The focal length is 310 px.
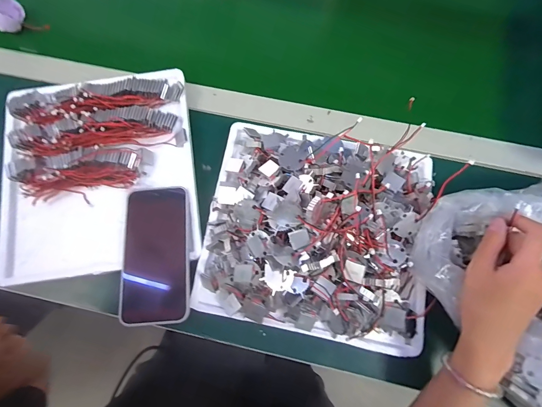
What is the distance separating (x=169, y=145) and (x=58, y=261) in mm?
206

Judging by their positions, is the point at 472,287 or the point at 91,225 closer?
the point at 472,287

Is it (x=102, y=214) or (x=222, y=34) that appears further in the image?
(x=222, y=34)

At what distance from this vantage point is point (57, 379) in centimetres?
76.3

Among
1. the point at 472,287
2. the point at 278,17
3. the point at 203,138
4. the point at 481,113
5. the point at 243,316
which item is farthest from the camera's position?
the point at 278,17

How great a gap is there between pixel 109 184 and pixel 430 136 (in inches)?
17.94

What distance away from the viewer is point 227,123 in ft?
1.51

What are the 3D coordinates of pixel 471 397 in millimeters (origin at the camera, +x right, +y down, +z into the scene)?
(188, 184, 312)

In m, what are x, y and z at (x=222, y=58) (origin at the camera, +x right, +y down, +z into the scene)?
(-0.248, -0.719, 1.545)

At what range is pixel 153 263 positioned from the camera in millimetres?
369

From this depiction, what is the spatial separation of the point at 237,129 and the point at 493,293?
338mm

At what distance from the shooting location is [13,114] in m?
0.41

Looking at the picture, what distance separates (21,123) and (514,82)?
741mm

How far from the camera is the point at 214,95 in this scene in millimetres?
463

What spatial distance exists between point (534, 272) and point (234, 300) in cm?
29.3

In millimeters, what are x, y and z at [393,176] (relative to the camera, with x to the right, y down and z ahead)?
(146, -32, 389)

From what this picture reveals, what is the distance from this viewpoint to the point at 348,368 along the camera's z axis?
0.38m

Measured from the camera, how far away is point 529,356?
0.32 metres

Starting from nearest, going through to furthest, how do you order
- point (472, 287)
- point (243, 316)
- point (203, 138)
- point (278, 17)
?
point (472, 287) → point (243, 316) → point (203, 138) → point (278, 17)

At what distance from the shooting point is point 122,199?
395 mm

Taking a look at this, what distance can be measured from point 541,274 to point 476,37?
1.406 feet

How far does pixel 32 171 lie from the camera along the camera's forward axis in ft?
1.27

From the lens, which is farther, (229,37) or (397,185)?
(229,37)
